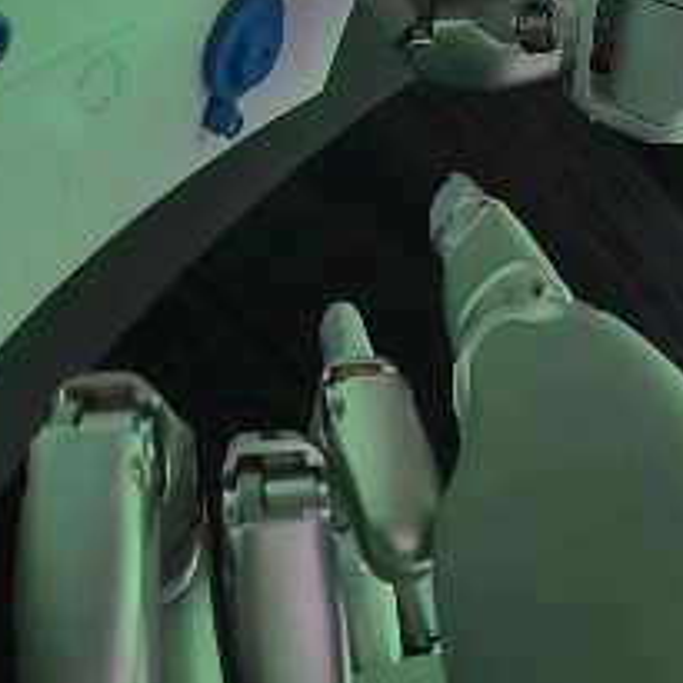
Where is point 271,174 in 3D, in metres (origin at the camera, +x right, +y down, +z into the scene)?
(-0.075, -0.135, 0.456)

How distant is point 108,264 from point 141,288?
58 mm

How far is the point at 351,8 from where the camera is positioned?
0.36 metres

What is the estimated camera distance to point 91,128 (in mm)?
197

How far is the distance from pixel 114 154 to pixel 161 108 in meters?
0.03

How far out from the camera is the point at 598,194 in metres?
1.71

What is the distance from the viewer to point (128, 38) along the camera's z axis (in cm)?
18.5

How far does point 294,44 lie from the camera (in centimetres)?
32.2

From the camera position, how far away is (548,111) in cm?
186.8

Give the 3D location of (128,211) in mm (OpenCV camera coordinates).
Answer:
(-130, -62, 261)

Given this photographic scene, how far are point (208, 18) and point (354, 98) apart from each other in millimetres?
341

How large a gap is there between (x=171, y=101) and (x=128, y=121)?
0.03 m

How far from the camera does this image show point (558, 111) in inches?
75.96

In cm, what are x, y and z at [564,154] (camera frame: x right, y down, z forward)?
(93.1, -67.6, 172.9)

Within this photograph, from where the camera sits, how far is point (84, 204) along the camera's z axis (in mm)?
222

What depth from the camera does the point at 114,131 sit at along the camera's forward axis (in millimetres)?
213

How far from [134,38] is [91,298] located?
0.14 metres
